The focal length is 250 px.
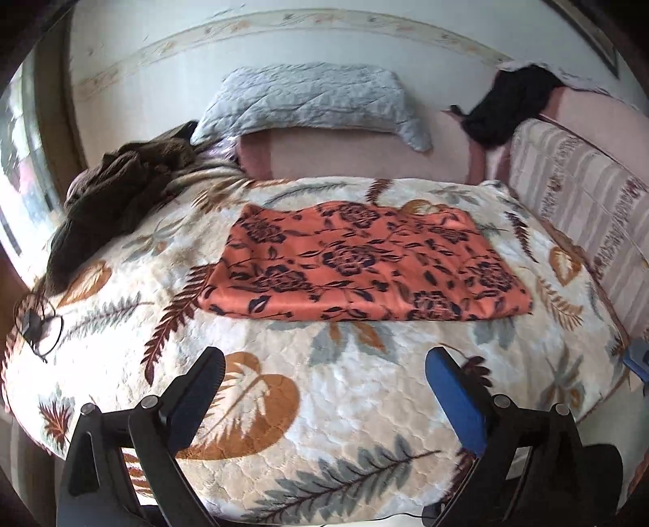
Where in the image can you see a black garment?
(506, 106)

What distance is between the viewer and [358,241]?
39.0cm

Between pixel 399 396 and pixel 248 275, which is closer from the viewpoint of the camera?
pixel 399 396

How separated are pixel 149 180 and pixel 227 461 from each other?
661mm

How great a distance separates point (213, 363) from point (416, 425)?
21.4 centimetres

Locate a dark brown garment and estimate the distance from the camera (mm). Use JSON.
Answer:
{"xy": [118, 190], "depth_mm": 410}

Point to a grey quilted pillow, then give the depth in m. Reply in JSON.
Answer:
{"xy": [312, 101], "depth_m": 0.494}

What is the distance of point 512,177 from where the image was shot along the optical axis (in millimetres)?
642

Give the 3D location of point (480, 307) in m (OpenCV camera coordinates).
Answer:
(0.214, 0.039, 0.291)

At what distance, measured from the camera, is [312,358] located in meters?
0.270

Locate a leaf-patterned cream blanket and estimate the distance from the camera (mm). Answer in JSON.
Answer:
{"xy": [357, 405], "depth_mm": 227}

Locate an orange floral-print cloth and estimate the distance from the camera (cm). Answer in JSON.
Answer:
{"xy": [360, 264], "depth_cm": 34.0}

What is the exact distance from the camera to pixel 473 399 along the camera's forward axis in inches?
2.71

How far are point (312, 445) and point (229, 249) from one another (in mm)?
276

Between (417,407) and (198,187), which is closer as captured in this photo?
(417,407)

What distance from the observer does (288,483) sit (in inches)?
6.80

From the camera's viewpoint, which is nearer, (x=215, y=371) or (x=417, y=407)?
(x=215, y=371)

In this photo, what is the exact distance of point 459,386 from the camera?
0.258 feet

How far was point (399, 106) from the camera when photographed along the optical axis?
0.515m

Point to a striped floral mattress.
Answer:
(584, 194)

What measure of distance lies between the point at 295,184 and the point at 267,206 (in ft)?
0.431

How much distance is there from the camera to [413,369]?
257 millimetres

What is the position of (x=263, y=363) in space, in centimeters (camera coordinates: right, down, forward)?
(-6.7, 9.4, 26.1)
